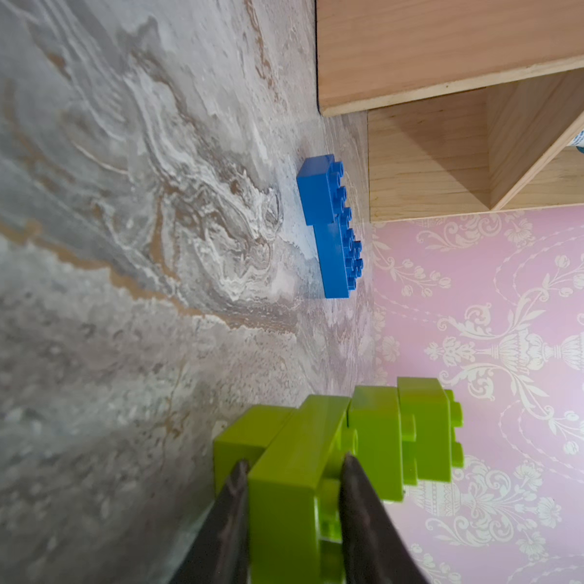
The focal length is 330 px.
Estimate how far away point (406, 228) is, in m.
0.700
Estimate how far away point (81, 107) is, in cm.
6.7
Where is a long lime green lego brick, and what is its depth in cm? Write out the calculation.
Position in the image: (295, 532)
Opposite edges: (249, 489), (338, 489)
Size in pixels = 338 − 249 = 89 px
Real size ≈ 2.3 cm
Distance = focal length × real size / size in pixels = 330 × 2.3 / 89 = 8.5 cm
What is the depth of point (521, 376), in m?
0.628
